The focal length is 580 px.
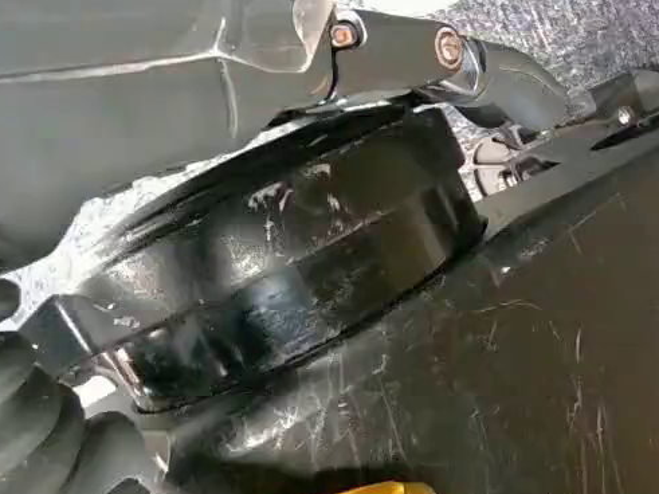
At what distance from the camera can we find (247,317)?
3.64 inches

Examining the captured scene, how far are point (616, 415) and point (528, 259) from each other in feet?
0.118

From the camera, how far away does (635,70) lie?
12.39 inches

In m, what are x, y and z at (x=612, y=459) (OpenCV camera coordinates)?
(0.053, 0.040, 0.100)

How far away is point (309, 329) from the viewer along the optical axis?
0.092 metres

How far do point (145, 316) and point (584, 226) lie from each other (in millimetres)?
80

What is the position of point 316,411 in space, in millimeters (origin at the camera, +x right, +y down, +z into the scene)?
(-2, 24, 86)

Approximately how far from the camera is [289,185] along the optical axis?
0.291ft

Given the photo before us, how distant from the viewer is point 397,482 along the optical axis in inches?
3.39

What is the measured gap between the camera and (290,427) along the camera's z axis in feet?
0.280

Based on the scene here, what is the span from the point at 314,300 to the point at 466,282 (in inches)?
1.00

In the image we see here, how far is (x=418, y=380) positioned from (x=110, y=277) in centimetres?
5.1

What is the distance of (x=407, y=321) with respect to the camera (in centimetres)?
9.0

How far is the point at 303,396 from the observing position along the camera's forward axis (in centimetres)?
8.6

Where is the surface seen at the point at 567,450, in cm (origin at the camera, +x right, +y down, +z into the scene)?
(4.2, 3.7, 9.6)

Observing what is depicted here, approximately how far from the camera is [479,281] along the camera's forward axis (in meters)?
0.095

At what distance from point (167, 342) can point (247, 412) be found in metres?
0.020

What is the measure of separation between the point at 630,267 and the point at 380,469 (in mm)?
65
